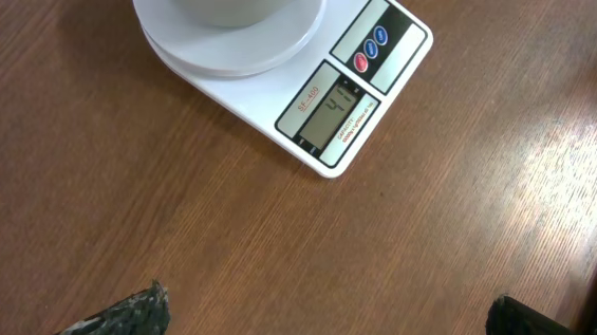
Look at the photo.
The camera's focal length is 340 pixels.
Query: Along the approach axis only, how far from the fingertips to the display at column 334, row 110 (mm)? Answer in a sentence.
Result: The approach-axis offset between the TCP and the display at column 334, row 110 is 193 millimetres.
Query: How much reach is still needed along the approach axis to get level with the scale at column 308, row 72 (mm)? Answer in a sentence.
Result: Measured along the approach axis, the fingertips are short of the scale at column 308, row 72 by 206 millimetres.
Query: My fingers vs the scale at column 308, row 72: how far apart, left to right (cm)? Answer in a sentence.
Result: In the left-right direction, the scale at column 308, row 72 is displaced from the claw by 1.9 centimetres to the left.
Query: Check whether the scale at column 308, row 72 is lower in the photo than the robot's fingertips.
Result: No.
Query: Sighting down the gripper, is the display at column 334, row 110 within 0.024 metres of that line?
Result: Yes.
